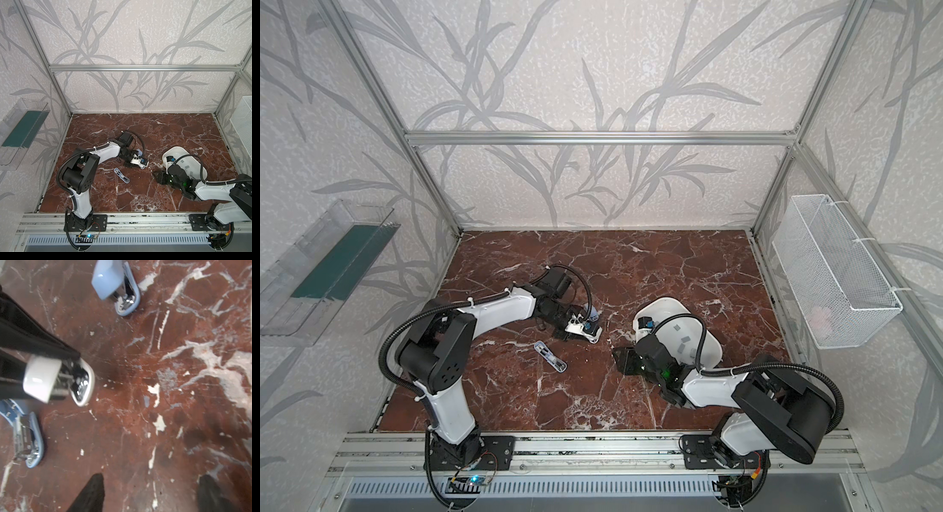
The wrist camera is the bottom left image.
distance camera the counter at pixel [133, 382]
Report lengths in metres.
Approximately 0.164 metres.
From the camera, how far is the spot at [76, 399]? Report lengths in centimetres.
Approximately 15.0 centimetres.
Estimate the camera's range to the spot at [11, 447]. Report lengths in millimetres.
Approximately 277 millimetres.
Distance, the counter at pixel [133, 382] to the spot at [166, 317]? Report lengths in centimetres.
Approximately 5.7 centimetres.
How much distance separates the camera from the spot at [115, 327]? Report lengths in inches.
Approximately 7.7 inches.
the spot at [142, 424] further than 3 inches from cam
Yes.
